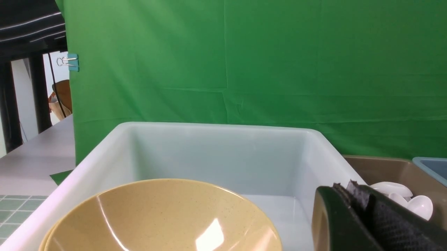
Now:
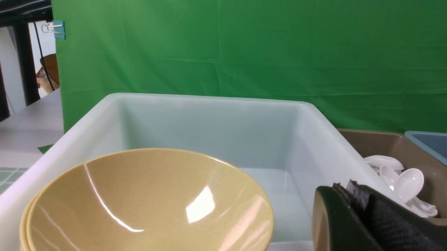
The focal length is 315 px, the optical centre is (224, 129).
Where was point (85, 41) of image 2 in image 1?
[98, 73]
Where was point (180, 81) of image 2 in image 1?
[189, 110]
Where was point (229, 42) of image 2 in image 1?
[236, 72]
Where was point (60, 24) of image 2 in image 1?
[74, 57]
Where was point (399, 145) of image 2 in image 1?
[407, 171]
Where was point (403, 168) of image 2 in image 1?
[412, 194]
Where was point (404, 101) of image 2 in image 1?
[410, 127]
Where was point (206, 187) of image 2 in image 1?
[216, 218]
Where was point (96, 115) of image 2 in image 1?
[108, 145]
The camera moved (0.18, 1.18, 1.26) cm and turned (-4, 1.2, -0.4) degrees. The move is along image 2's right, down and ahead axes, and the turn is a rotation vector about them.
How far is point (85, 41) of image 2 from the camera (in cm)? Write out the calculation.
Same point in image 1: (98, 73)
Lens distortion: small
Corrected for the turn = (98, 73) rotated by (4, -1.2, 0.4) degrees = (89, 48)
Shift in y = 48 - 41 = 7 px, too small to triangulate
Depth by eye ≈ 62.5 cm
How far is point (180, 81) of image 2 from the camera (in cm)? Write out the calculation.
Same point in image 1: (189, 110)
Lens distortion: small
Corrected for the turn = (189, 110) rotated by (4, -1.2, 0.4) degrees = (182, 87)
Shift in y = 87 - 81 = 6 px, too small to triangulate
Depth by eye ≈ 65.8 cm
